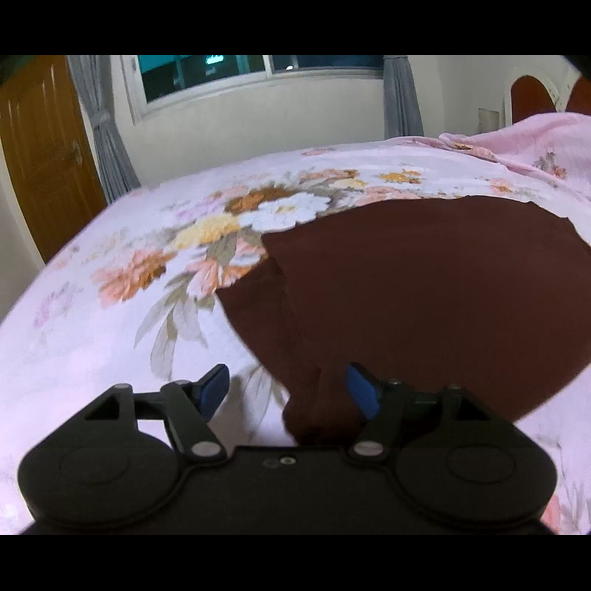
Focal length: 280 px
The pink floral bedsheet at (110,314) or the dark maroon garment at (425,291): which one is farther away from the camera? pink floral bedsheet
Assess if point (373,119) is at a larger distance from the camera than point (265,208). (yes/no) Yes.
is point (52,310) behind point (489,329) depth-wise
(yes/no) Yes.
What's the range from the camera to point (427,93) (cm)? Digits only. 130.7
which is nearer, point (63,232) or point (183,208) point (183,208)
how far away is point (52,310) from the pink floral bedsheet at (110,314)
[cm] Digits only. 14.8
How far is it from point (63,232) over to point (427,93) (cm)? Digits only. 282.9
